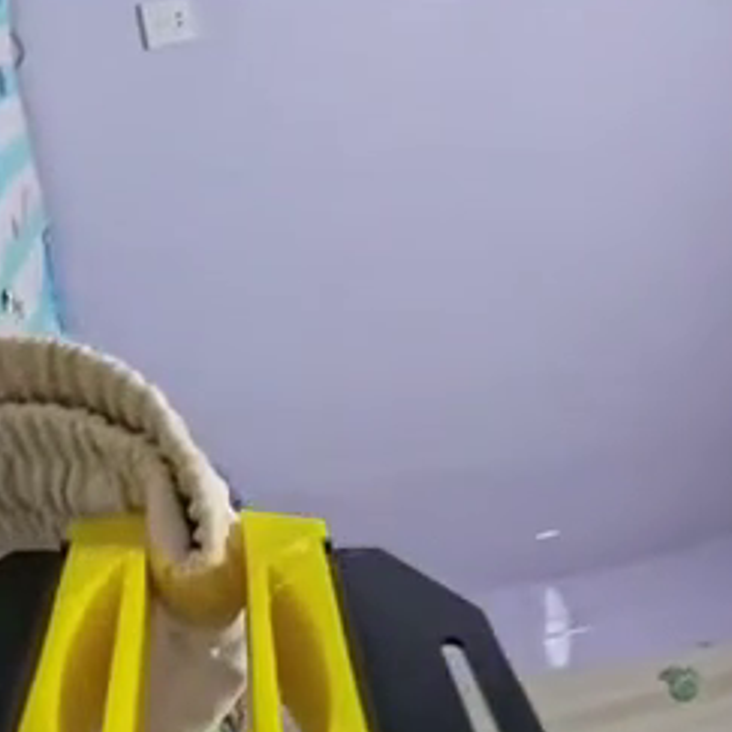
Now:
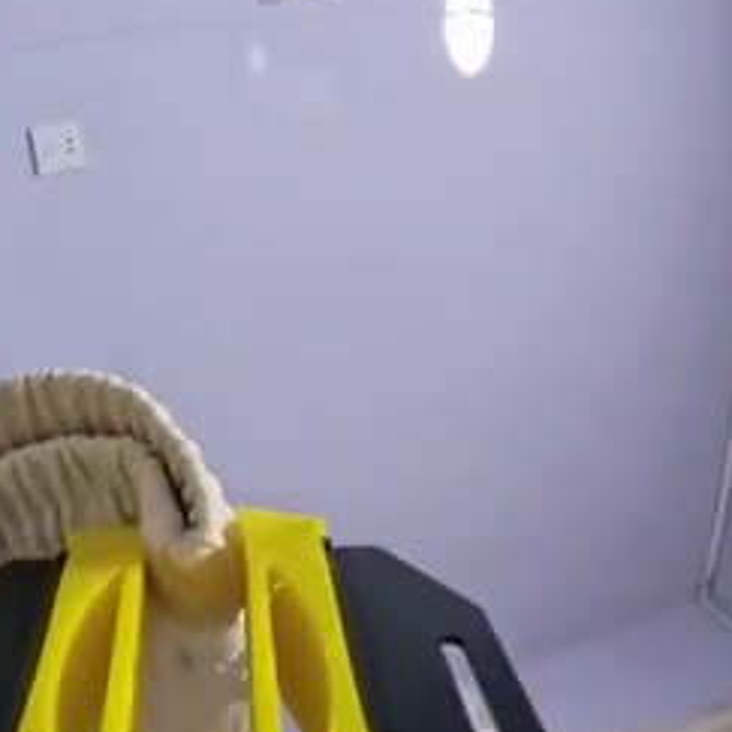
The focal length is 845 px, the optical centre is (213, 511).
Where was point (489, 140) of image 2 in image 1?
[602, 33]
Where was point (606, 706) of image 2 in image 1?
[697, 614]
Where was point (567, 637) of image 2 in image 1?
[662, 544]
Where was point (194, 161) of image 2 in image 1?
[303, 37]
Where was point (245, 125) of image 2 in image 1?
[355, 2]
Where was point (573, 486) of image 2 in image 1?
[677, 389]
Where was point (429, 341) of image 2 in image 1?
[536, 229]
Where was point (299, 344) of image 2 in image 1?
[405, 225]
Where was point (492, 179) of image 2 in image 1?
[605, 68]
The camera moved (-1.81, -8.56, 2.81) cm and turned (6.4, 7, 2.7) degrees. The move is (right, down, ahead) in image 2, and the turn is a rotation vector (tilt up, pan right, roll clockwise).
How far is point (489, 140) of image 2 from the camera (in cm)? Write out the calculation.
In image 1: (602, 33)
Lens distortion: too large to triangulate
Depth by eye ≈ 214.9 cm
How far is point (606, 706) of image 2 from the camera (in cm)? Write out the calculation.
In image 1: (697, 614)
Lens distortion: too large to triangulate
Depth by eye ≈ 271.7 cm
